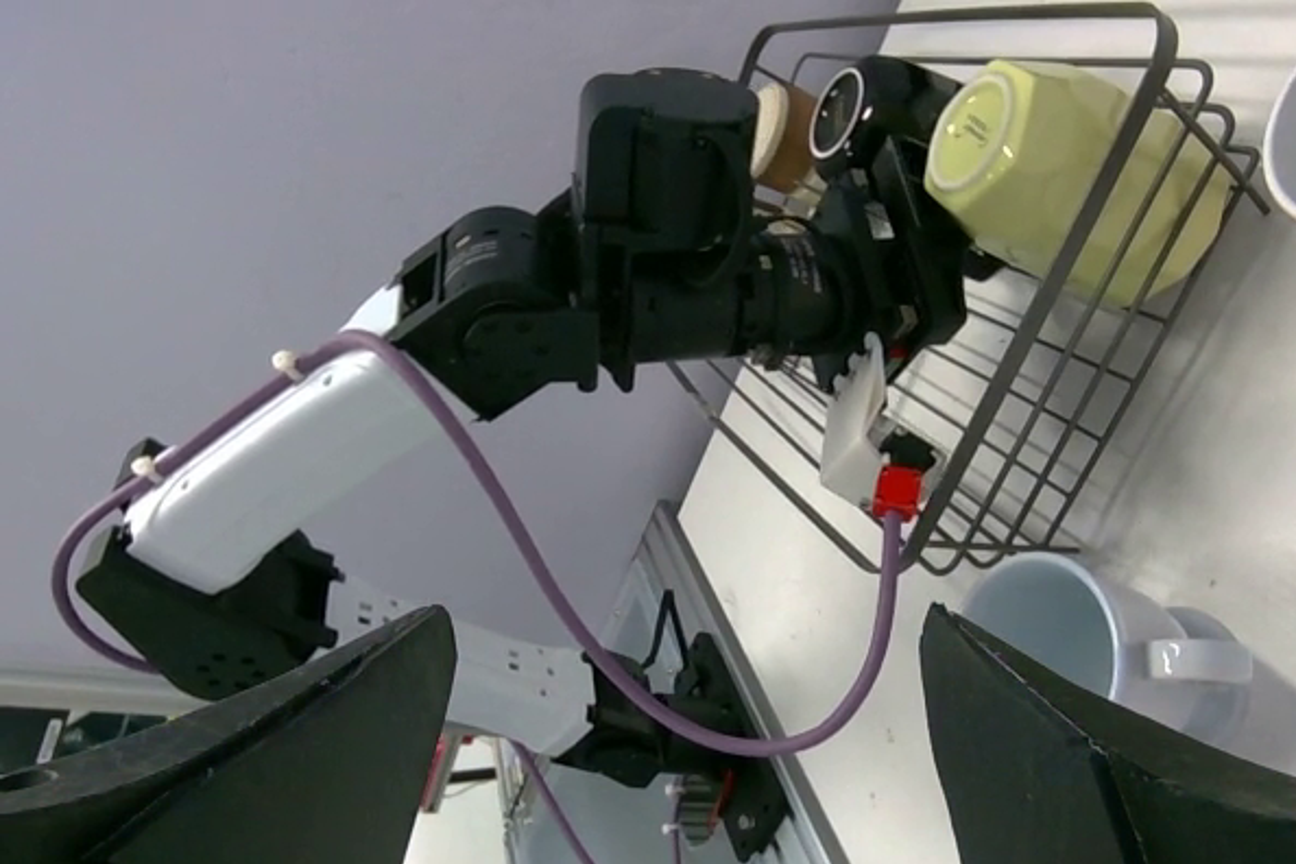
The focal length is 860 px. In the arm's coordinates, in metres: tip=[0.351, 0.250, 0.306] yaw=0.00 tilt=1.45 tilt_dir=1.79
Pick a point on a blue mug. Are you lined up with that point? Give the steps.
Blue mug: pixel (1070, 622)
Going straight down, the gripper lands: right of the picture
Error right in the picture: about -0.105 m
Error up in the picture: about 0.069 m
Picture right, in the arm's axes = (cos(yaw), sin(yaw)) = (cos(0.00), sin(0.00)) = (1.000, 0.000)
Picture up, in the arm's axes = (-sin(yaw), cos(yaw)) = (0.000, 1.000)
Move = error right * picture right + error up * picture up = -0.105 * (1.000, 0.000) + 0.069 * (0.000, 1.000) = (-0.105, 0.069) m
New position = tip + move = (0.351, 0.250) + (-0.105, 0.069) = (0.246, 0.319) m
Distance to move = sqrt((-0.105)^2 + 0.069^2) = 0.126 m
Lined up (within 0.02 m)? 0.126 >= 0.02, so no
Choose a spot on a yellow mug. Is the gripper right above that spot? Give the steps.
Yellow mug: pixel (1048, 142)
Going straight down, the gripper lands: right of the picture
Error right in the picture: about -0.018 m
Error up in the picture: about 0.227 m
Picture right, in the arm's axes = (cos(yaw), sin(yaw)) = (cos(0.00), sin(0.00)) = (1.000, 0.000)
Picture up, in the arm's axes = (-sin(yaw), cos(yaw)) = (0.000, 1.000)
Move = error right * picture right + error up * picture up = -0.018 * (1.000, 0.000) + 0.227 * (0.000, 1.000) = (-0.018, 0.227) m
New position = tip + move = (0.351, 0.250) + (-0.018, 0.227) = (0.333, 0.477) m
Distance to move = sqrt((-0.018)^2 + 0.227^2) = 0.228 m
Lined up (within 0.02 m)? 0.228 >= 0.02, so no
